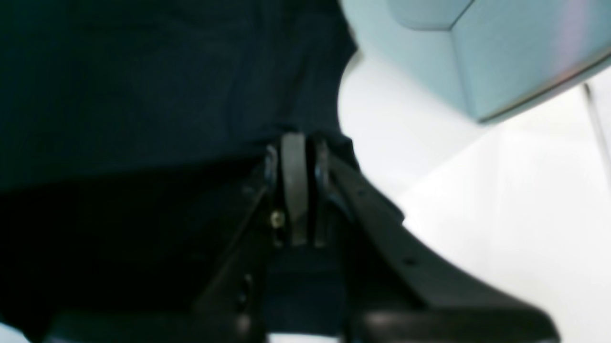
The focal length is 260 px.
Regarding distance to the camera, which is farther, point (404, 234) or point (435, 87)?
point (435, 87)

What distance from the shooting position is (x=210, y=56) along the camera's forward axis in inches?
7.97

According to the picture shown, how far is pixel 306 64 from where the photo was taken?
0.686 feet

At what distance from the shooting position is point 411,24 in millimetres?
253

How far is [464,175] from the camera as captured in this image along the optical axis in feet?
0.737

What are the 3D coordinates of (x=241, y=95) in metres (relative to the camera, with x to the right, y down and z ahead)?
(-0.048, -0.057, 0.195)

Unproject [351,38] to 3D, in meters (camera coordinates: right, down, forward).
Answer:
(0.041, -0.121, 0.238)

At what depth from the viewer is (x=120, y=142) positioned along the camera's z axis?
7.05 inches

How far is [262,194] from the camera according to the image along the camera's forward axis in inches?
3.38

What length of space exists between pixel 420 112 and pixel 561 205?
152 millimetres

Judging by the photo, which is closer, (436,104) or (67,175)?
(67,175)

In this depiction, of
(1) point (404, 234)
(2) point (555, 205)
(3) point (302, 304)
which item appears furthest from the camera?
(2) point (555, 205)

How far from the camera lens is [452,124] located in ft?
0.769

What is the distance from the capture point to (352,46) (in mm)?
237

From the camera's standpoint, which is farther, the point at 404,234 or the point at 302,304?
the point at 302,304

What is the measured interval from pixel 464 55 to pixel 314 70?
0.496 ft

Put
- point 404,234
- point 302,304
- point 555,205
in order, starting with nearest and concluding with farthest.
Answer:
1. point 404,234
2. point 302,304
3. point 555,205

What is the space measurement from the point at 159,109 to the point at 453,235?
247 mm

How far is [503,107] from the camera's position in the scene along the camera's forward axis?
8.29 inches

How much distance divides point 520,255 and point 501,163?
0.260 ft

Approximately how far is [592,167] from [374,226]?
0.313 metres

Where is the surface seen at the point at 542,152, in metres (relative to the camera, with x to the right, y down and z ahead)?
(0.221, -0.018, 0.241)

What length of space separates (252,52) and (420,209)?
0.602 feet
